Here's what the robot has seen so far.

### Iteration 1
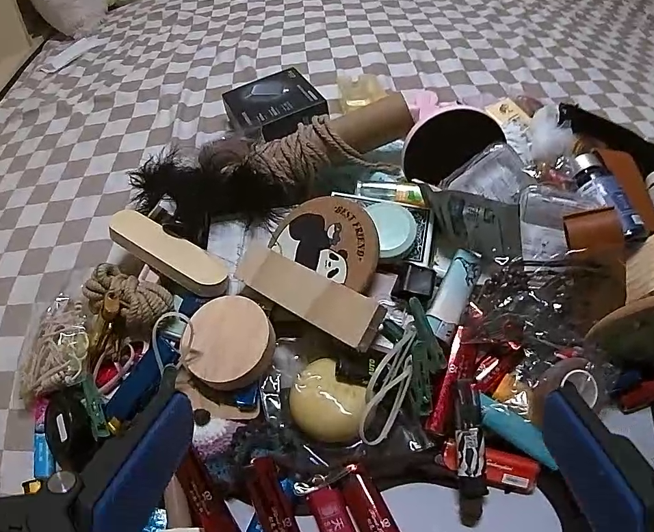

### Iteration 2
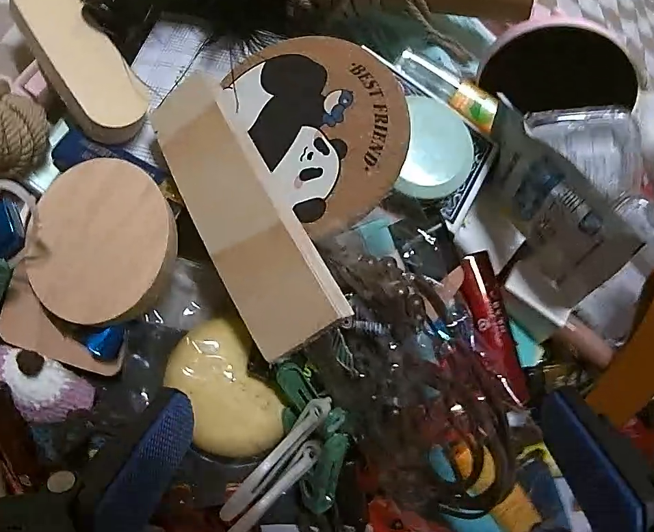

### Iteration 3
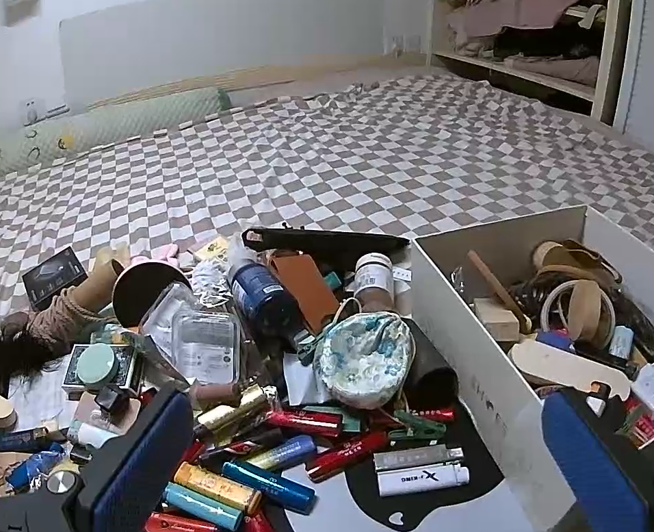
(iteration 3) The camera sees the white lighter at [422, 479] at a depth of 31.5 cm.
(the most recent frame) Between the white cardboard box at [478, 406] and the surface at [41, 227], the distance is 85.6 cm.
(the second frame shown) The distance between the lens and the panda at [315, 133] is 17.0 cm.
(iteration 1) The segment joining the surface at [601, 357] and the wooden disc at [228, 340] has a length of 26.8 cm.
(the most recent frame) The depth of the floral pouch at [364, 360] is 39.1 cm.
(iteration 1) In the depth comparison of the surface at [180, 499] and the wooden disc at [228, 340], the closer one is the surface at [180, 499].
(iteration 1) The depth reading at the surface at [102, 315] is 28.4 cm.
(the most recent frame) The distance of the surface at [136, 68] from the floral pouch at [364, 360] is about 121.8 cm.
